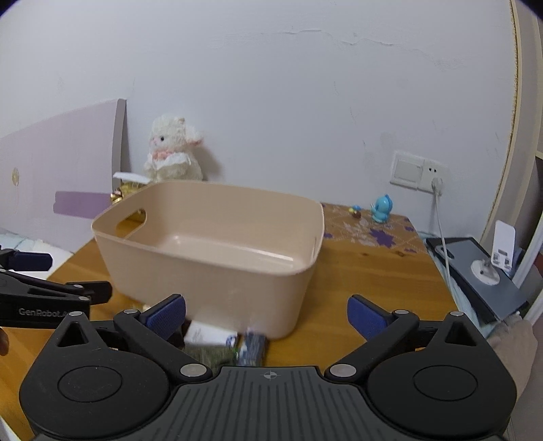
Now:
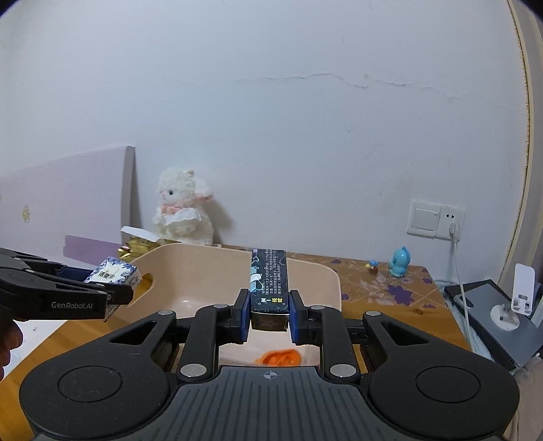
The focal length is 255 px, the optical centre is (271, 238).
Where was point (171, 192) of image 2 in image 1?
[163, 139]
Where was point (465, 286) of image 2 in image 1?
[446, 239]
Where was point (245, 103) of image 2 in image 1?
[235, 55]
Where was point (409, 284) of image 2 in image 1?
[391, 230]
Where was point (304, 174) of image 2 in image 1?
[291, 121]
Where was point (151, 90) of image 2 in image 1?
[143, 45]
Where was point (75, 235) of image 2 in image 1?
[66, 190]
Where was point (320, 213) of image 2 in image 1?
[306, 159]
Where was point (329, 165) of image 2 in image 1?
[315, 114]
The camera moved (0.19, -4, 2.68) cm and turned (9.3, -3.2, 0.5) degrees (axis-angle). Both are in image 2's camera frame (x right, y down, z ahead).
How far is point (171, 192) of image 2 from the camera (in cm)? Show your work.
In image 1: (163, 139)
Lens distortion: too large to triangulate
Estimated depth: about 57.6 cm
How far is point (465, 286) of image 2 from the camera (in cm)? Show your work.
In image 1: (446, 239)
Lens distortion: too large to triangulate
Estimated depth: about 55.4 cm
